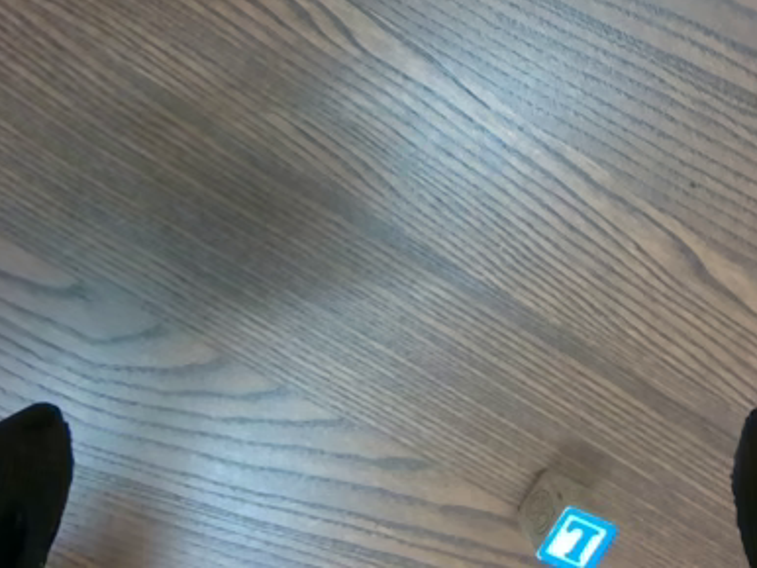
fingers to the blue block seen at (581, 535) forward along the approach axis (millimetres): 130
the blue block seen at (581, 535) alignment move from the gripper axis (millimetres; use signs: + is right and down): (87, 192)
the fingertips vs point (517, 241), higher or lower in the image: lower
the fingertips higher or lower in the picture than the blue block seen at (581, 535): higher
